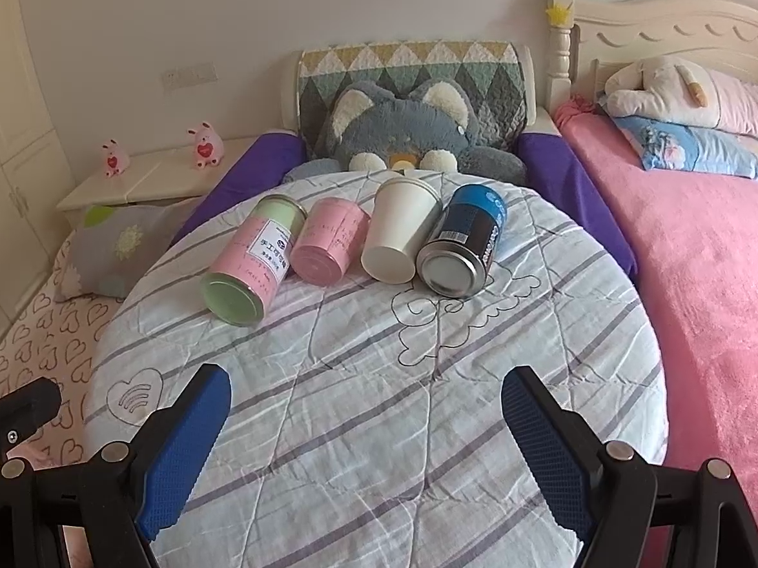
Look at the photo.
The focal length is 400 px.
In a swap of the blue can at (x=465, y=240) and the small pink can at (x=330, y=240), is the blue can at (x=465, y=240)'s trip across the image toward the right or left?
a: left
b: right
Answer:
a
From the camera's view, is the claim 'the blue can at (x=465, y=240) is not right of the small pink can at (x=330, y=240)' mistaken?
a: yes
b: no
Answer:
a
